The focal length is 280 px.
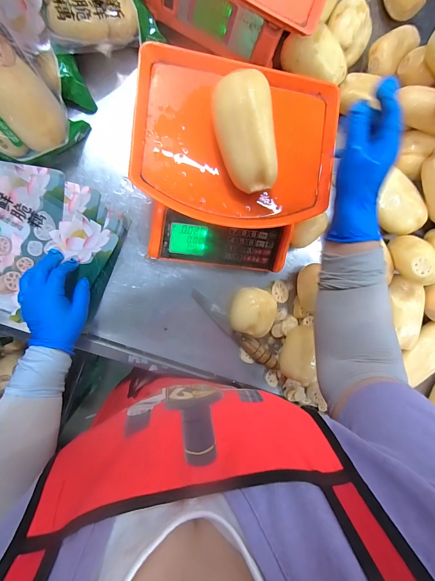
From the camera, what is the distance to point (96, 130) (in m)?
0.481

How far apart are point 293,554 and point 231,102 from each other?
41.1 cm

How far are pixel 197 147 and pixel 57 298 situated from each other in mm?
294

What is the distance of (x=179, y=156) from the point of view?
0.389 metres

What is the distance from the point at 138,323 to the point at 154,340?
41mm

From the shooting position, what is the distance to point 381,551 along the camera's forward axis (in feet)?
0.518

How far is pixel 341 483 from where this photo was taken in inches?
7.50

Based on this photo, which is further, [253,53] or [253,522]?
[253,53]

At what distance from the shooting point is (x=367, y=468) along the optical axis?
0.687ft

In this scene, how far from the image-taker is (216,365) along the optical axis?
0.522 m

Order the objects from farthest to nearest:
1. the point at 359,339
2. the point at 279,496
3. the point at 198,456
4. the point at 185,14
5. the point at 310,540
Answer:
1. the point at 185,14
2. the point at 359,339
3. the point at 198,456
4. the point at 279,496
5. the point at 310,540

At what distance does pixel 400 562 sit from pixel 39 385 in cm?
40.1

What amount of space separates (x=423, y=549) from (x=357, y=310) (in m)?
0.225

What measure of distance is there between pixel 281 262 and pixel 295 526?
370 millimetres

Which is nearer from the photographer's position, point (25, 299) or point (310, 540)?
point (310, 540)

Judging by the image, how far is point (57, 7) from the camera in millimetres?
373

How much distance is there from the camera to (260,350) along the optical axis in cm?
51.3

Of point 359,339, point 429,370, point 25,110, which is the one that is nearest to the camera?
point 359,339

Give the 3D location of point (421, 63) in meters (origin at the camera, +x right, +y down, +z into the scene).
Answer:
(0.350, -0.391, 0.480)

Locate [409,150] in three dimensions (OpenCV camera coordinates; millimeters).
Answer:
(355, -258, 515)

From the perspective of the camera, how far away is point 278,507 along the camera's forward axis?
0.593ft

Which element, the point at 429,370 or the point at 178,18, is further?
the point at 429,370

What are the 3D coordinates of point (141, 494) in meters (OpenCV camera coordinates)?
(-0.051, 0.137, 0.187)
